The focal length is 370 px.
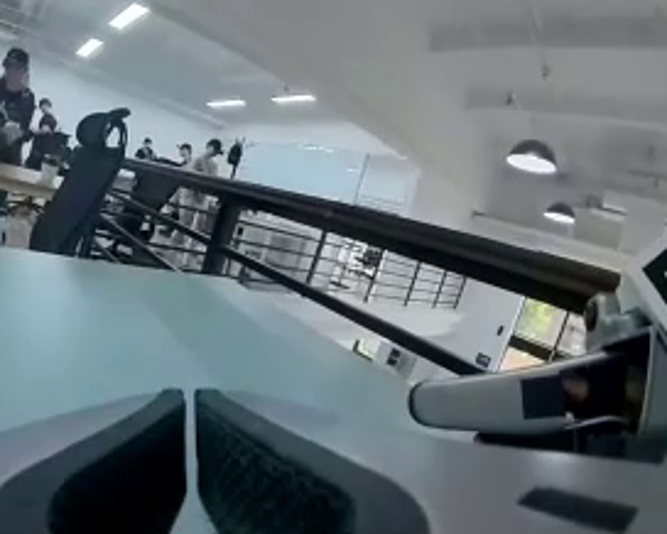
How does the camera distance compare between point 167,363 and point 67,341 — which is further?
point 167,363

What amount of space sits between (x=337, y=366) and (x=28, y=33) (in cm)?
625.7

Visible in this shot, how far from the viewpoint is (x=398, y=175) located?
5.103 m

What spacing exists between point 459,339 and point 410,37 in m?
5.332

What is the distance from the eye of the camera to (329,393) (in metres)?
0.489

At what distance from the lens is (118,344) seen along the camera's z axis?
0.368 m

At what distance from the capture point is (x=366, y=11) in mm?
3519

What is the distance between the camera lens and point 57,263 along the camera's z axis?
505mm

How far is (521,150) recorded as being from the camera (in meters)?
3.676

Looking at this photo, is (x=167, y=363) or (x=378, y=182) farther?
(x=378, y=182)

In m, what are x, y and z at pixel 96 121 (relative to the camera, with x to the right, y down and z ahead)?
(-0.772, -0.497, 1.004)

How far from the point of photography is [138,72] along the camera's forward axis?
4254 millimetres

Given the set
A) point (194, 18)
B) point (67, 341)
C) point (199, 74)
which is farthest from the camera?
point (199, 74)

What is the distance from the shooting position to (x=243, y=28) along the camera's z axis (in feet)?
8.148

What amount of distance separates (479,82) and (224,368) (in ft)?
18.676

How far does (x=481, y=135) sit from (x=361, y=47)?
11.926 feet

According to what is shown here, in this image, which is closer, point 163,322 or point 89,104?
point 163,322

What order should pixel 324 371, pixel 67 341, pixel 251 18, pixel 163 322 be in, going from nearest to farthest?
pixel 67 341 → pixel 163 322 → pixel 324 371 → pixel 251 18

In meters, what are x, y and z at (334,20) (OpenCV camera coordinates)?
(0.164, -2.326, 3.209)

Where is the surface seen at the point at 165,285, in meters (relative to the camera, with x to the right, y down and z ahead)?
(-0.304, 0.041, 0.640)

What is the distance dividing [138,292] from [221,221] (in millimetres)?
692

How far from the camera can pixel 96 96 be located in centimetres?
413.9

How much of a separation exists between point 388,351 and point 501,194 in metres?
3.824
